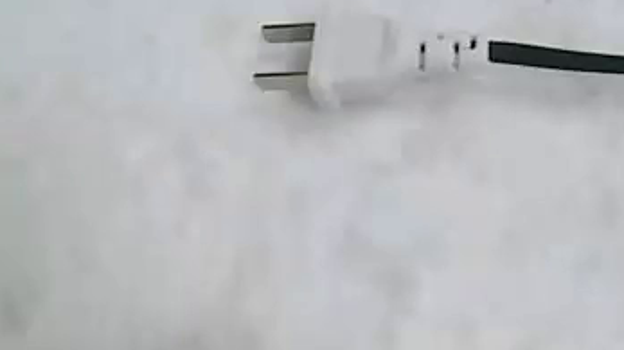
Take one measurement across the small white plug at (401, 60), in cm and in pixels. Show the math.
Physical span ≈ 4.2 cm
Opposite edges: (281, 60), (486, 60)
Apparent span = 486 - 281 = 205 px
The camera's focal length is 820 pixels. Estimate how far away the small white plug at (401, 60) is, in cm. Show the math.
Depth = focal length × physical span / apparent span = 820 × 4.2 / 205 = 16.8 cm
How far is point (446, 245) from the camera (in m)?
0.156
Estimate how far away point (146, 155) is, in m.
0.170
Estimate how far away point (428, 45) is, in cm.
16.2
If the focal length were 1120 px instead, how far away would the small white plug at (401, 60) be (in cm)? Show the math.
Depth = focal length × physical span / apparent span = 1120 × 4.2 / 205 = 22.9 cm
